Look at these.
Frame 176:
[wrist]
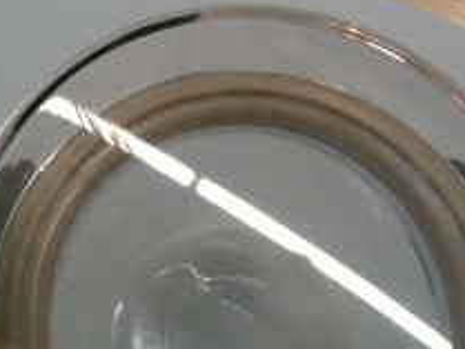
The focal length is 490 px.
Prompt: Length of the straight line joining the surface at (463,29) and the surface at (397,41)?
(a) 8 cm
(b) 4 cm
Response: b

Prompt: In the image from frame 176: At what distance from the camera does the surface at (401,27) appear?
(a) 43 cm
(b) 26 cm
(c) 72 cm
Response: b

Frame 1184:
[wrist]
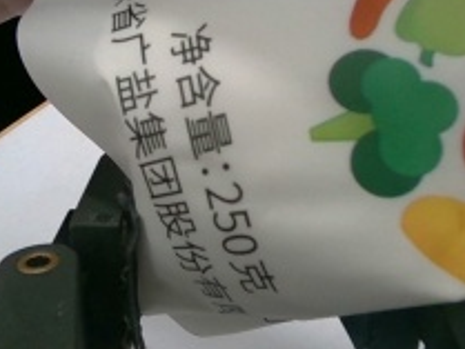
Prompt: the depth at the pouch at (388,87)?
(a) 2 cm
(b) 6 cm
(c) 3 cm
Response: b

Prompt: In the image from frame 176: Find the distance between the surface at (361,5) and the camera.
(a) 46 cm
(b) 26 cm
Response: b

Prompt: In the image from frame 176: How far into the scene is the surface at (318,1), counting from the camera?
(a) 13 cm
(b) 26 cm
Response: b

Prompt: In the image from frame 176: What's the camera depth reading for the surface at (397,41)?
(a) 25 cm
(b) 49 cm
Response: a

